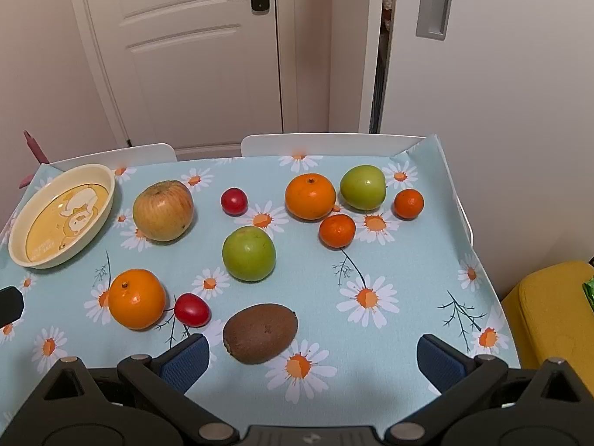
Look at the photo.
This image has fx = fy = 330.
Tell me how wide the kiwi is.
6.8 cm
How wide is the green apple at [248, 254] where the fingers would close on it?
5.3 cm
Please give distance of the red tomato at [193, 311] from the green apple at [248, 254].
7.7 cm
